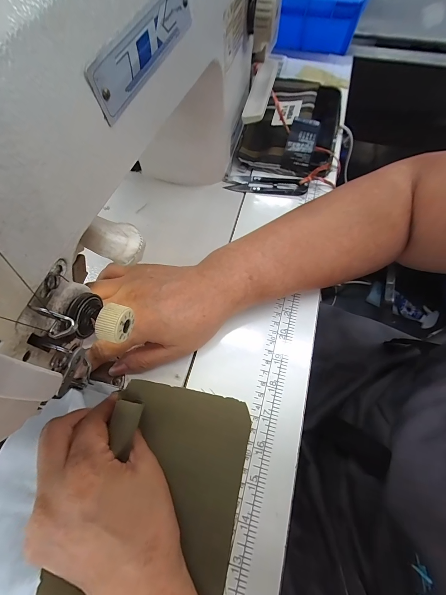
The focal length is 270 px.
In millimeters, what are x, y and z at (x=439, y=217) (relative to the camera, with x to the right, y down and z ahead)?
(186, -69, 231)

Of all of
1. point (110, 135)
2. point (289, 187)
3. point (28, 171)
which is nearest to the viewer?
point (28, 171)

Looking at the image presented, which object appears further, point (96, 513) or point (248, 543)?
point (248, 543)

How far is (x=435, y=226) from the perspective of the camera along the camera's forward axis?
23.7cm

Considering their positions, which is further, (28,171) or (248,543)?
(248,543)

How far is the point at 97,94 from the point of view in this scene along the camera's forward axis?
114mm

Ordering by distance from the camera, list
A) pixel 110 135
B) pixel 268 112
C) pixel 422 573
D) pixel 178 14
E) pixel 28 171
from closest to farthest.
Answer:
pixel 28 171 < pixel 110 135 < pixel 178 14 < pixel 422 573 < pixel 268 112

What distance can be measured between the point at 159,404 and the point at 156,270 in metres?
0.12

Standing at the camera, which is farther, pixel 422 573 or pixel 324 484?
pixel 324 484

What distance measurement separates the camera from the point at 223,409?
0.24 metres

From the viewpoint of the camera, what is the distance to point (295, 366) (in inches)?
9.76

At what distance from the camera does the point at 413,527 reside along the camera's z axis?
0.18m

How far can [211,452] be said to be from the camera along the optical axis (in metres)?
0.22

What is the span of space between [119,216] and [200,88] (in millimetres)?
161

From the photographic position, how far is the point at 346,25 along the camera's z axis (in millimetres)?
483

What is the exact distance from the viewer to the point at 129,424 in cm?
18.8

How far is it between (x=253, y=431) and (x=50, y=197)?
217mm

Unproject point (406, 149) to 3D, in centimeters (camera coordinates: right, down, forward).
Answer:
(74.2, -59.9, 108.7)

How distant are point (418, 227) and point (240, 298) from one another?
7.05 inches

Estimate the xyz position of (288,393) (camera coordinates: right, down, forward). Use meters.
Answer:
(0.058, 0.085, 0.239)

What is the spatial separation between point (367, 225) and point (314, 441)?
1.005 ft

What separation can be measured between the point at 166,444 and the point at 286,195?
30.1cm

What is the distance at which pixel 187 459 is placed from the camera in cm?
22.0
